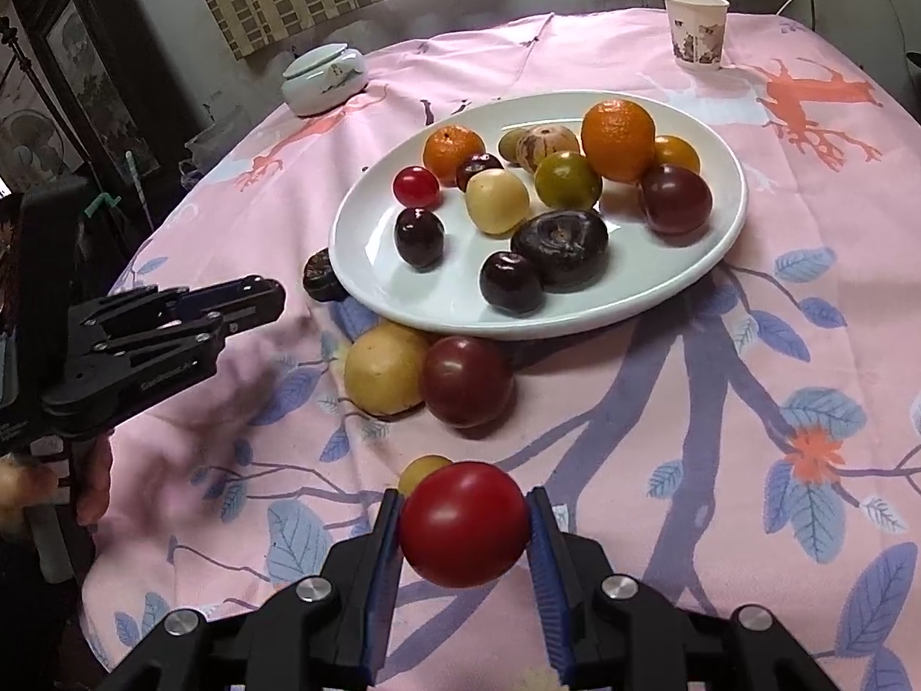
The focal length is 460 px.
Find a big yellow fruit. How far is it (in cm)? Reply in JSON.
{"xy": [384, 370], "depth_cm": 20.1}
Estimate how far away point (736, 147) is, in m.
0.259
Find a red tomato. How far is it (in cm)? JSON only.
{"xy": [464, 524], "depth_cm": 10.1}
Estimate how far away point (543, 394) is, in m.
0.202
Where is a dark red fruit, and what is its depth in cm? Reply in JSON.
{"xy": [468, 381], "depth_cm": 18.0}
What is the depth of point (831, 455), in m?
0.142
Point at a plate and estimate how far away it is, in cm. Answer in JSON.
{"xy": [727, 228], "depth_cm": 18.5}
